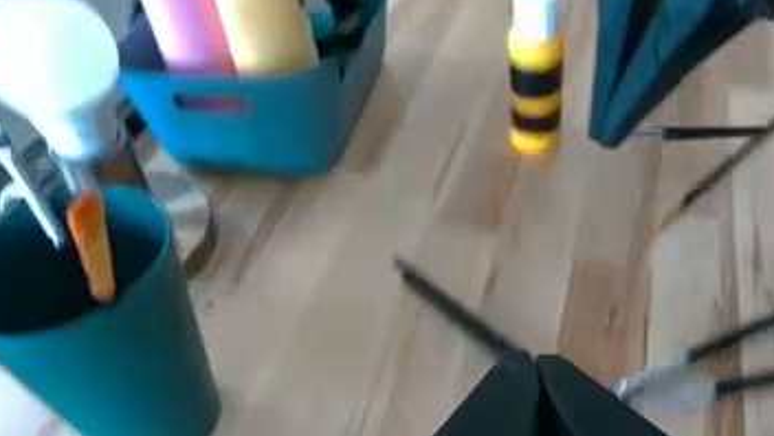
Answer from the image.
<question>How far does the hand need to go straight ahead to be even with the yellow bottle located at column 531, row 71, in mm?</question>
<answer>350</answer>
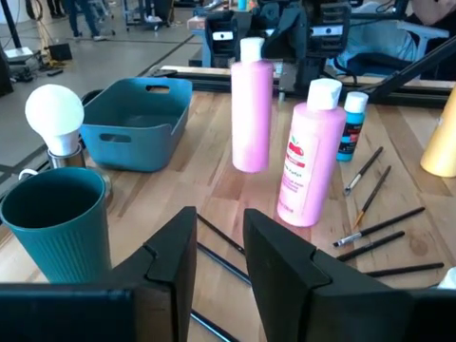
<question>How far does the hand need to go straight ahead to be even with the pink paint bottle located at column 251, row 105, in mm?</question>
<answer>269</answer>
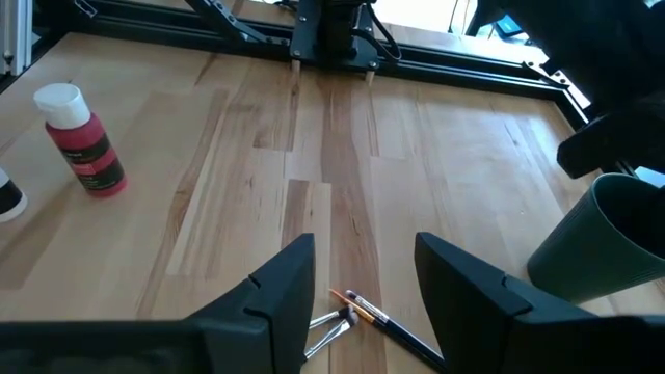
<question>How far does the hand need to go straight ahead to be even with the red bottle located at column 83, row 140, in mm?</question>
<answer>152</answer>
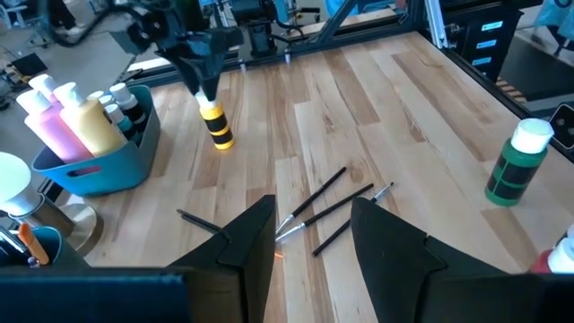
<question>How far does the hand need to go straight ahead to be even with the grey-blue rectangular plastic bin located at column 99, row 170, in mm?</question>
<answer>284</answer>
